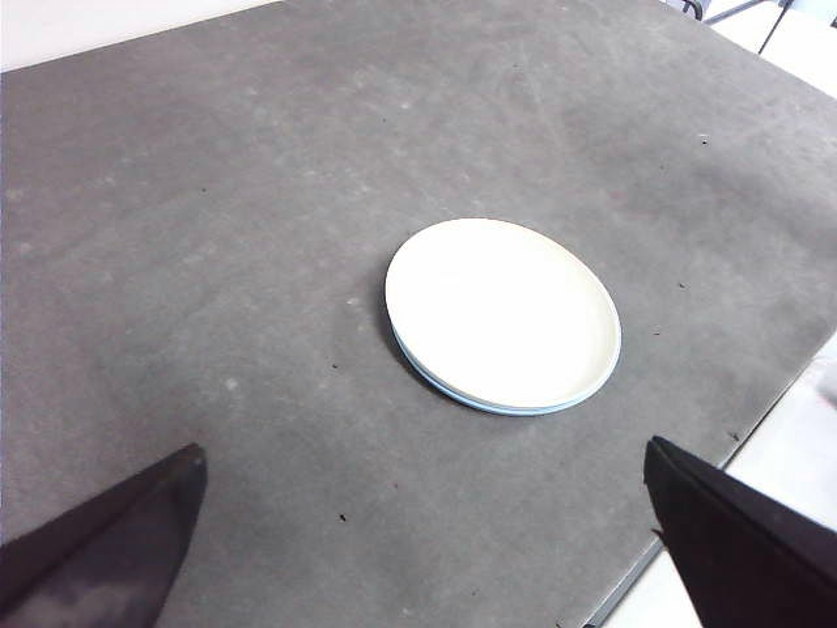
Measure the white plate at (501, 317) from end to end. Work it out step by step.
Physical size ≈ 20.4 cm
Endpoints: (391, 263), (610, 372)
Size in the image = √((610 − 391)² + (372 − 263)²) = 245 px
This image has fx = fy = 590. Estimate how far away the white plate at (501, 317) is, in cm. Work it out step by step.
Distance from the camera = focal length × physical size ÷ size in the image = 590 × 20.4 ÷ 245 = 49.1 cm
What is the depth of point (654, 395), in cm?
50.4
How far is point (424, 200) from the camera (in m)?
0.616
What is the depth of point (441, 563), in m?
0.399
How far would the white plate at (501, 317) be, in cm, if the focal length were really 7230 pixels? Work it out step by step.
Distance from the camera = focal length × physical size ÷ size in the image = 7230 × 20.4 ÷ 245 = 602.0 cm
